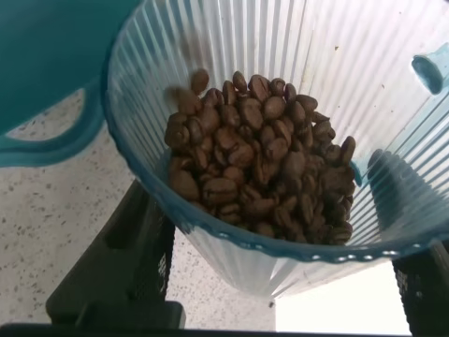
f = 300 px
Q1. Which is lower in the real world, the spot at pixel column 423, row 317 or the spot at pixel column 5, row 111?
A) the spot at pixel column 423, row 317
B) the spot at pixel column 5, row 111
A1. B

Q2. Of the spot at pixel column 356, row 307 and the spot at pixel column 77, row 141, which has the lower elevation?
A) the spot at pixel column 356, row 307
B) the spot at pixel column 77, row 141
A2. B

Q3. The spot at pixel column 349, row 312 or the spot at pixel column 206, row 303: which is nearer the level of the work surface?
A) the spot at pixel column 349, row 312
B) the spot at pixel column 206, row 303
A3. B

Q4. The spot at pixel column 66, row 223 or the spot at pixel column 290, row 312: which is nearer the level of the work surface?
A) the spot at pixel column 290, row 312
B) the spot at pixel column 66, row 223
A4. B

